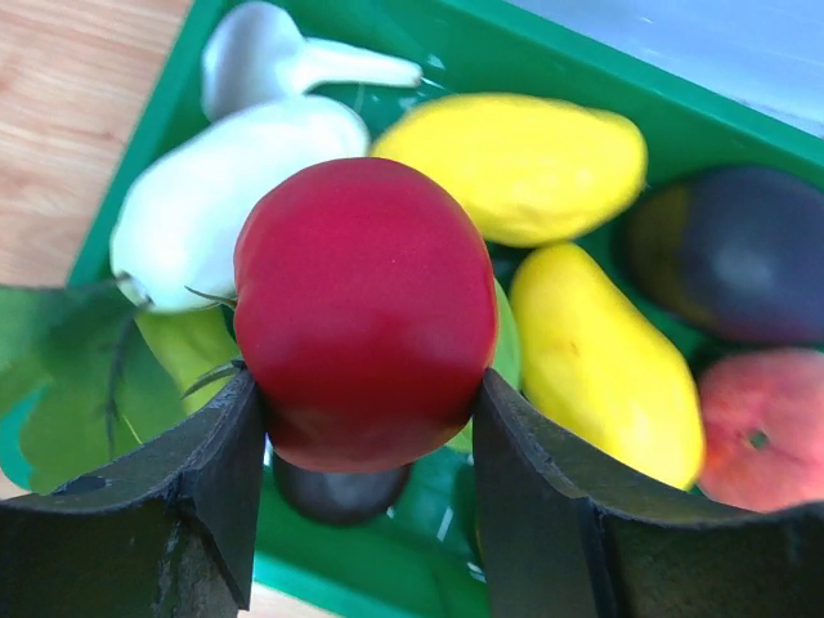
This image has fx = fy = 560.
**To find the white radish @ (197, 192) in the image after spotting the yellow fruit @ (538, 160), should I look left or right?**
left

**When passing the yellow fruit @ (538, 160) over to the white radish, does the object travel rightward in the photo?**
no

